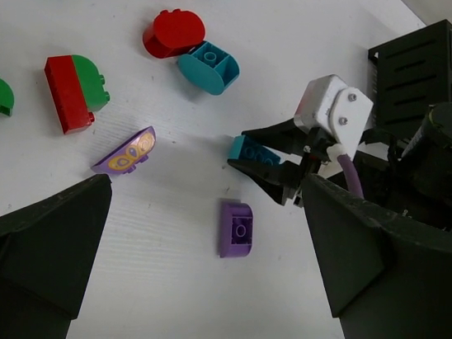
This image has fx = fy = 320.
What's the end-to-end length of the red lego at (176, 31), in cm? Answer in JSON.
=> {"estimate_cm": 6.8}
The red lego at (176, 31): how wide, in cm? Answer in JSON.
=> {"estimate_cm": 4.5}
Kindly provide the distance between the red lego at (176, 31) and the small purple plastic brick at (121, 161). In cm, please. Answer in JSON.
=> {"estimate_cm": 14.9}
